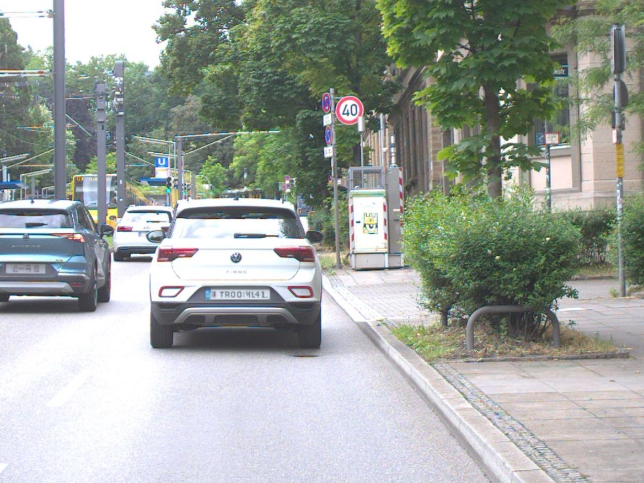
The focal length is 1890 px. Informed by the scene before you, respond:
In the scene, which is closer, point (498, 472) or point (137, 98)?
point (498, 472)

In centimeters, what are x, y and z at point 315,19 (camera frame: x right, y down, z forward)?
(-13, -463, 3956)

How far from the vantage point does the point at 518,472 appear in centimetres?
978

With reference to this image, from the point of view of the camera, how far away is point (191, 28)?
6114 cm

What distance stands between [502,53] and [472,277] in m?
2.09

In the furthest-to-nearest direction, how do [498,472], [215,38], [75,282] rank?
[215,38] → [75,282] → [498,472]

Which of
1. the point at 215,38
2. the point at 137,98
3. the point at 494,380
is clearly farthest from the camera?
the point at 137,98

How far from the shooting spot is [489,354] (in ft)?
51.7

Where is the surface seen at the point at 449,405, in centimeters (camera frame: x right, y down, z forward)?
(90, 115, 1342)

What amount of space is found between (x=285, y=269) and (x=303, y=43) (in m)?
22.0

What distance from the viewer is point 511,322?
54.4ft

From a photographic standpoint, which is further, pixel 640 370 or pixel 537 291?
pixel 537 291

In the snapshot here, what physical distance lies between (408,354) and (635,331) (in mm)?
2586

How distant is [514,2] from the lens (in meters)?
16.8

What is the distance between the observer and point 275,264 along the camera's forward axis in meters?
18.4

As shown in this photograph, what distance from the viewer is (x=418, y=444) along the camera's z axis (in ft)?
38.7

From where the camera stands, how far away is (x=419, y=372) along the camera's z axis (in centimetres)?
1616

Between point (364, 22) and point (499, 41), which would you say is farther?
point (364, 22)

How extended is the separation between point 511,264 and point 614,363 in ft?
3.82

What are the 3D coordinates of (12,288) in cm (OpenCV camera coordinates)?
(-411, 62, 2501)

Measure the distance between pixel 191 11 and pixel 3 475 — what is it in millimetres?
51566

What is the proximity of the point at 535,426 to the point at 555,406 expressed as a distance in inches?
39.4

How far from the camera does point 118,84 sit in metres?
77.4
